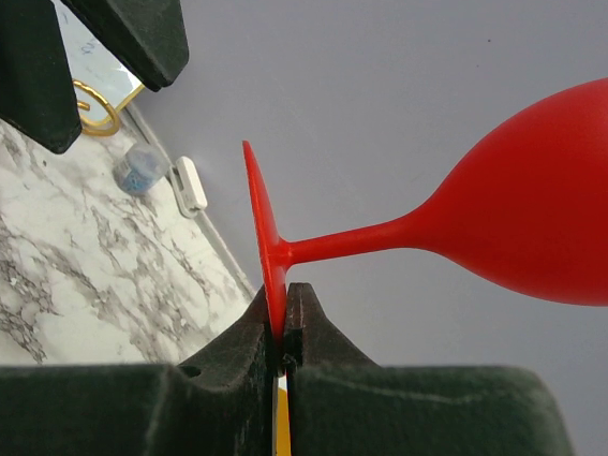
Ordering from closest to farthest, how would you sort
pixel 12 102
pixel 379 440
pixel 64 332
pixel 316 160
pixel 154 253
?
pixel 379 440 < pixel 12 102 < pixel 64 332 < pixel 154 253 < pixel 316 160

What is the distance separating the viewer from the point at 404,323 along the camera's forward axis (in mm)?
646

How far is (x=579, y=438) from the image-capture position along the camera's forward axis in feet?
1.917

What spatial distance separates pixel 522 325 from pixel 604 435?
187mm

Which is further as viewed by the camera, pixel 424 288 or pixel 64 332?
pixel 424 288

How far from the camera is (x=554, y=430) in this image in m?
0.031

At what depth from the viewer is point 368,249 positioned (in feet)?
0.451

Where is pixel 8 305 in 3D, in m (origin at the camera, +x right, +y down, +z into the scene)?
(-0.288, 0.075, 0.405)

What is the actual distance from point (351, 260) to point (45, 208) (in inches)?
16.45

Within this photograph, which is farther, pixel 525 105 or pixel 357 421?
pixel 525 105

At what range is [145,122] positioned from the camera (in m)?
0.737

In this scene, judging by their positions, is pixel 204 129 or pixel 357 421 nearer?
pixel 357 421

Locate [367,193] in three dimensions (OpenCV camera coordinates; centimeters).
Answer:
(9.3, -5.0, 62.5)

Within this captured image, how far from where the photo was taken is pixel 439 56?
0.551 meters

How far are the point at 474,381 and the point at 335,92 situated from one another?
0.615 metres

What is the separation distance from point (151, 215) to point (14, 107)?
53.1 centimetres

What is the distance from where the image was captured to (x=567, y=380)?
0.574m

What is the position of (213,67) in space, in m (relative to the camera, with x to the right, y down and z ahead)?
(-0.143, -0.256, 0.675)

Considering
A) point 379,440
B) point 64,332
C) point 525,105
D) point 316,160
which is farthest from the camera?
point 316,160

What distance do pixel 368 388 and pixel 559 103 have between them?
0.130m

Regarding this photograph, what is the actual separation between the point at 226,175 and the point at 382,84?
0.289 meters

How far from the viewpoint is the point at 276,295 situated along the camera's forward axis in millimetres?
112

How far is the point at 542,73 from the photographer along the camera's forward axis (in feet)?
1.678
